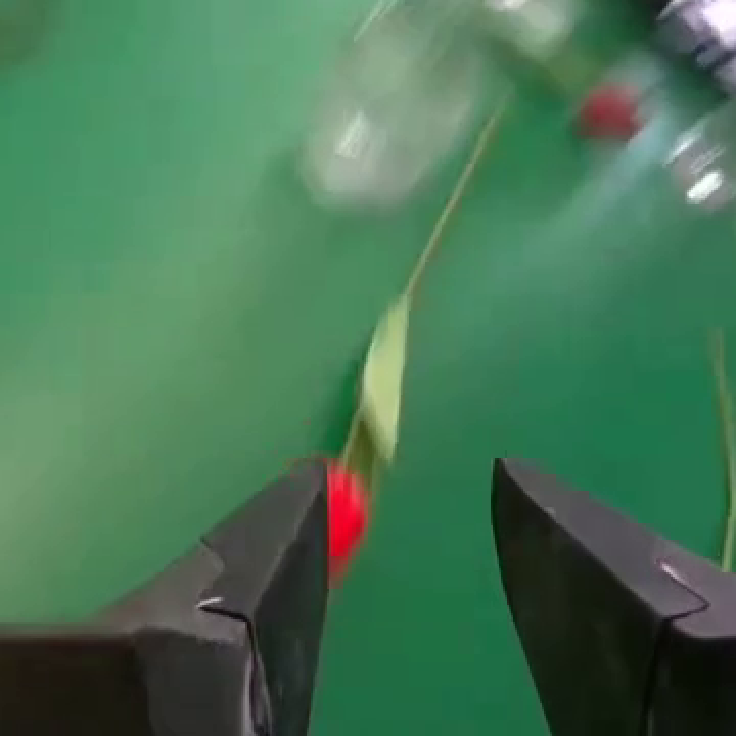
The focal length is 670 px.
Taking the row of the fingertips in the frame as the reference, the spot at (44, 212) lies above it.
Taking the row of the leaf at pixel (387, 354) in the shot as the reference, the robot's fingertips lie below it.
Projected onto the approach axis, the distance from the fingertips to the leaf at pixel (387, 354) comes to 0.204 metres.
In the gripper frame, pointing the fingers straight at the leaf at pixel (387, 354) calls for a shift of 0.007 metres to the right and 0.044 metres down.
